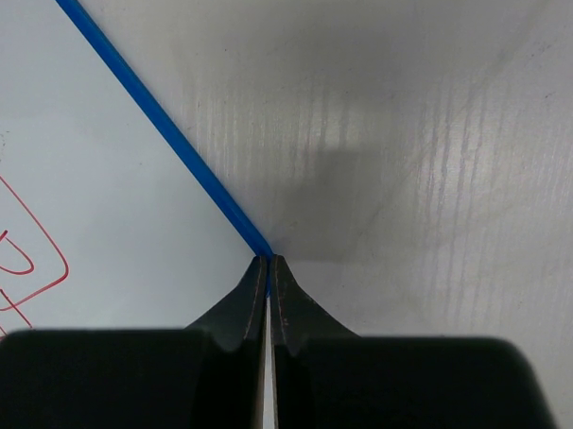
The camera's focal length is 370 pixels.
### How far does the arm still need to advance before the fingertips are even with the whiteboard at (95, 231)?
~1.0 inches

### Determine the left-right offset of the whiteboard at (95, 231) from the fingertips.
Left: 3.2 inches

